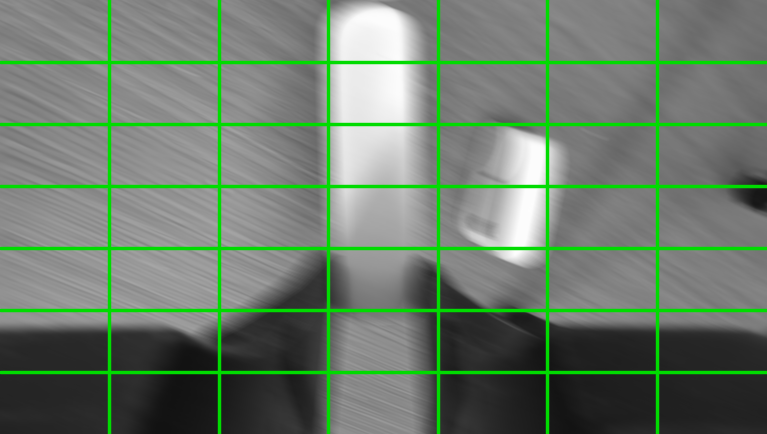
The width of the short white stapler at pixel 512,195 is 40 millimetres.
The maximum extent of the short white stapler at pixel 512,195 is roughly 63 millimetres.
